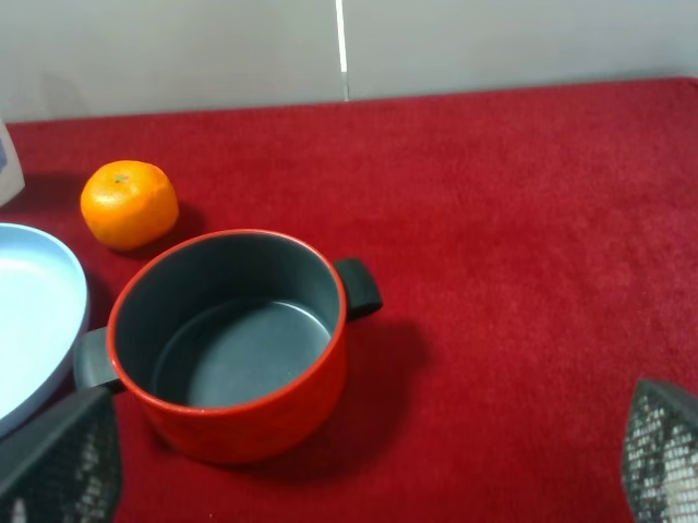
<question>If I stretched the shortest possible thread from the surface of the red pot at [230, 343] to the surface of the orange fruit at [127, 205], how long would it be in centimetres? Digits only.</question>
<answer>7.9</answer>
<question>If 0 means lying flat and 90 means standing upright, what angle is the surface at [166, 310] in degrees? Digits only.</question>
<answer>86</answer>
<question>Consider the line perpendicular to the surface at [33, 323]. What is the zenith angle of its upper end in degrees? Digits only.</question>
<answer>2</answer>
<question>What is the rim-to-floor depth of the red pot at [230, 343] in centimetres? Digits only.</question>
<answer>6.6</answer>
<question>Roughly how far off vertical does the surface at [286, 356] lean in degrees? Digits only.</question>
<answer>88</answer>
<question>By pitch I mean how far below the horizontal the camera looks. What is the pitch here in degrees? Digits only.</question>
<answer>47</answer>
